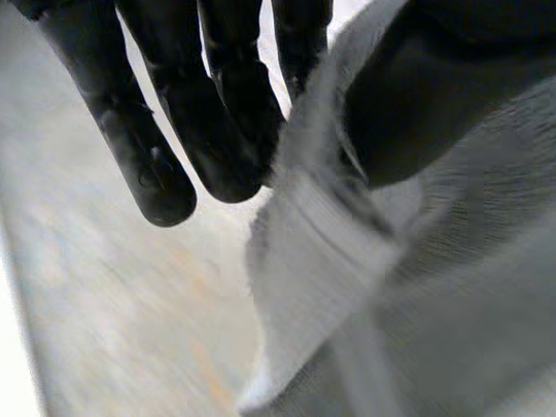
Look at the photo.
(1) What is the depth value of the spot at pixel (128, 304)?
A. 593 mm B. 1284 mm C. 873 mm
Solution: A
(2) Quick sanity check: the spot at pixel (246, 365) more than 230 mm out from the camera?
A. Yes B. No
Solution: A
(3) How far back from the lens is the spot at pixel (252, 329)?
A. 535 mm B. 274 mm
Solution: A
